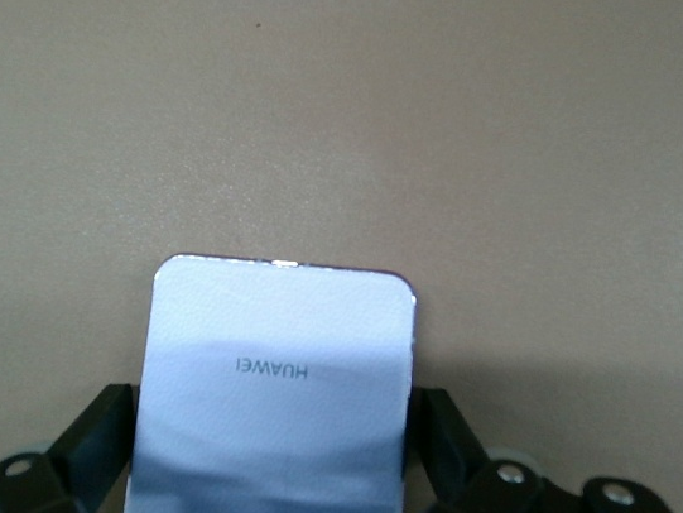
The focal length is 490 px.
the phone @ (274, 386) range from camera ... 5.3 in.
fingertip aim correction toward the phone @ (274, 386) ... Left: 0.0 in and up: 0.7 in.
